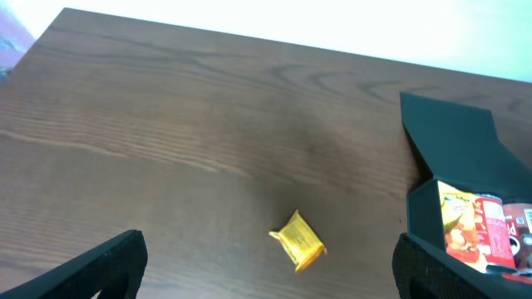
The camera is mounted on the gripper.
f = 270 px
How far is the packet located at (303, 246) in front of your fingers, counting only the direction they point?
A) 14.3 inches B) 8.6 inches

B

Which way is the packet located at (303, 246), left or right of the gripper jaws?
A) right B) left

A

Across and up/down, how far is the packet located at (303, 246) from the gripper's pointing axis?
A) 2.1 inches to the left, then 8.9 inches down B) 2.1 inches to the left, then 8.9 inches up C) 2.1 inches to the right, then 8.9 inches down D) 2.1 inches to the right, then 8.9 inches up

C

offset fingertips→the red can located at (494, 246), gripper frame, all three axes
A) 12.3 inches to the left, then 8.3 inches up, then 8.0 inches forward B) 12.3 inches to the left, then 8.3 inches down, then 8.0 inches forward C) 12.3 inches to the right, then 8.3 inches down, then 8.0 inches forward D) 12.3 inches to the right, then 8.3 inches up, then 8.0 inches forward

C

